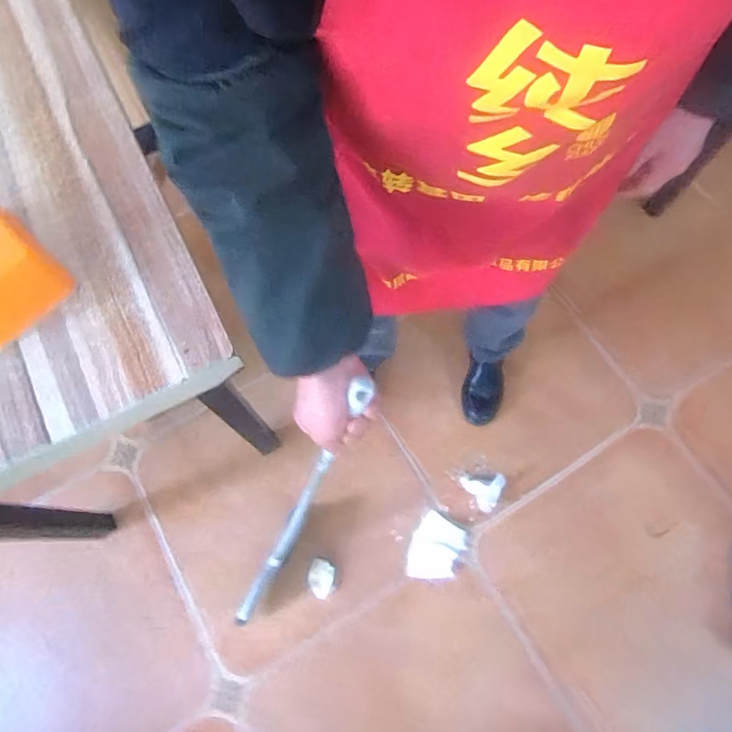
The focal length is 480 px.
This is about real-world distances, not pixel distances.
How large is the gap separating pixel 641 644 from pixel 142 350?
4.003ft

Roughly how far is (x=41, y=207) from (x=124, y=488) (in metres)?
0.845

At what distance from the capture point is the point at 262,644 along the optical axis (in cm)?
107.6

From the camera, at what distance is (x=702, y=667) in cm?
107.7

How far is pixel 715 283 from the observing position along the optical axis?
151.3 centimetres

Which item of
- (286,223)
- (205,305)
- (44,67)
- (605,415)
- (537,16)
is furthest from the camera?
(605,415)

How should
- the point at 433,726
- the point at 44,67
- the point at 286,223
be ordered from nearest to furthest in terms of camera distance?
the point at 286,223 → the point at 44,67 → the point at 433,726

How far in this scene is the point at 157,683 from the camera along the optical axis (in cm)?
105.2

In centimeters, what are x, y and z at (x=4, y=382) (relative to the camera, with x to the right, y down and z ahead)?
(-38.4, 1.7, 51.0)

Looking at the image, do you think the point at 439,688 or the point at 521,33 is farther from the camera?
the point at 439,688

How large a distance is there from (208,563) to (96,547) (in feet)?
0.946

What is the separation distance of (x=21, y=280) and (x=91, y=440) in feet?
0.591

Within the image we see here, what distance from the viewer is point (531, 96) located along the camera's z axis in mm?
239

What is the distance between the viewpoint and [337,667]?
42.72 inches

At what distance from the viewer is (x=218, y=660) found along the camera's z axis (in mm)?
1043

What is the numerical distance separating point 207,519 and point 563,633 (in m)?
0.868

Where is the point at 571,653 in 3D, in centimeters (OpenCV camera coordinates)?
(46.2, 64.7, 108.3)

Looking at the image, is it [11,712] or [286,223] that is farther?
[11,712]

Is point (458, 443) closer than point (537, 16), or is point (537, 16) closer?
point (537, 16)

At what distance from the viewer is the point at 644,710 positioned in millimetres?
1051

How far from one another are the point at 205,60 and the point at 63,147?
472 millimetres

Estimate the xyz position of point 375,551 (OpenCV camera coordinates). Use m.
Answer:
(0.021, 0.439, 1.138)

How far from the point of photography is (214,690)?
3.401 ft
